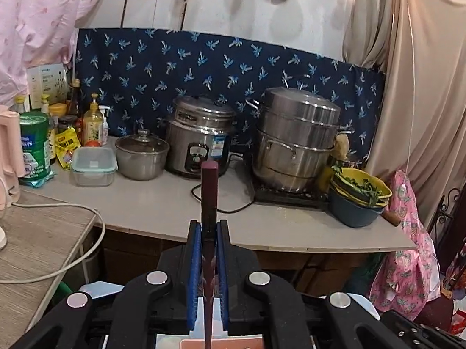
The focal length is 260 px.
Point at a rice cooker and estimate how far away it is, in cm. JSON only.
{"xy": [199, 134], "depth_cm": 86.4}
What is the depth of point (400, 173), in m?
1.04
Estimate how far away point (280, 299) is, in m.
0.07
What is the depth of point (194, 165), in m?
0.89
